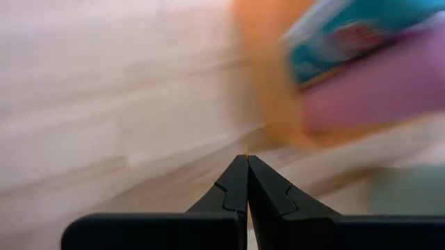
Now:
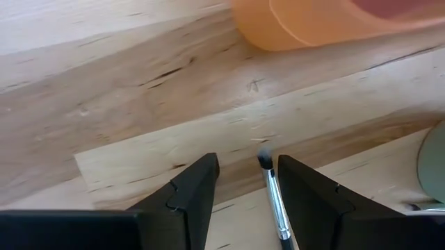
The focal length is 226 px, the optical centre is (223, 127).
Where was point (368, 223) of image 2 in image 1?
on the gripper
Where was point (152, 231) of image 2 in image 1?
on the gripper
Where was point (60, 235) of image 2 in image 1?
on the gripper
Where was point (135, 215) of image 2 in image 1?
on the gripper
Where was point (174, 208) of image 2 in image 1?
on the gripper
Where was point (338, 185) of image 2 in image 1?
on the gripper
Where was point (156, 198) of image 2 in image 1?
on the gripper
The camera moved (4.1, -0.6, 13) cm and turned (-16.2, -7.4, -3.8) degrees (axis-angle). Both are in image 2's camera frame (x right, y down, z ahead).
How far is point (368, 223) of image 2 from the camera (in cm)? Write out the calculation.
In image 1: it moves with the camera, so can't triangulate
Depth ≈ 4.6 cm
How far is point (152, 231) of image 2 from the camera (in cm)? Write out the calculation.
In image 1: it moves with the camera, so can't triangulate
Depth ≈ 3.9 cm
